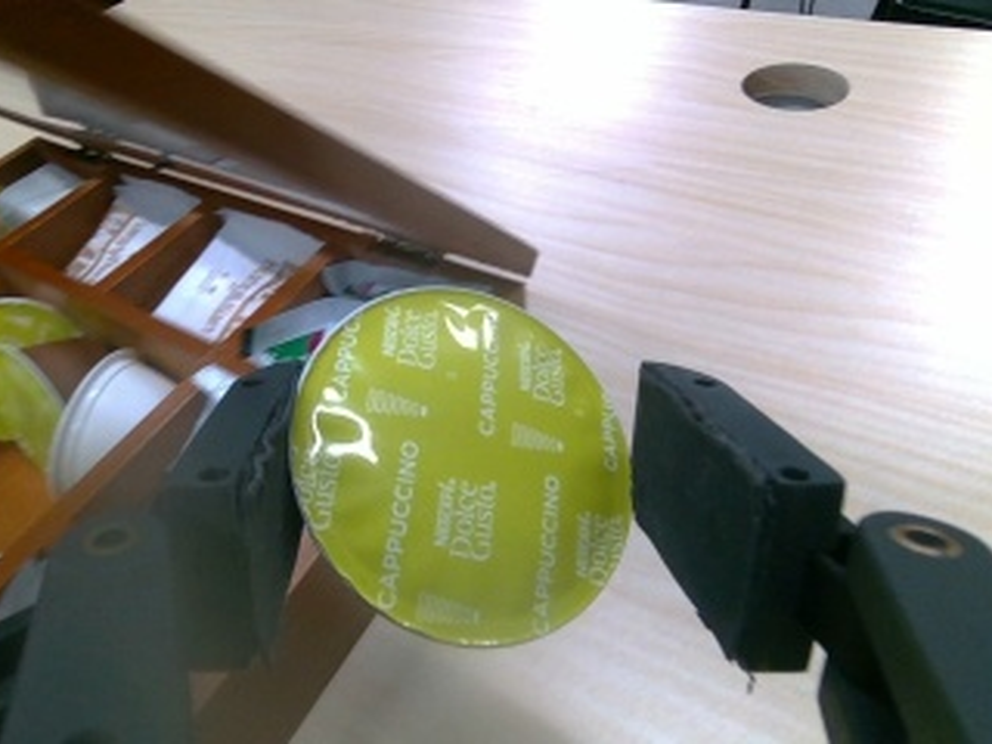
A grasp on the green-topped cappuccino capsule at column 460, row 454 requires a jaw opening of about 0.048 meters.
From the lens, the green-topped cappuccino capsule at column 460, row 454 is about 0.086 meters away.
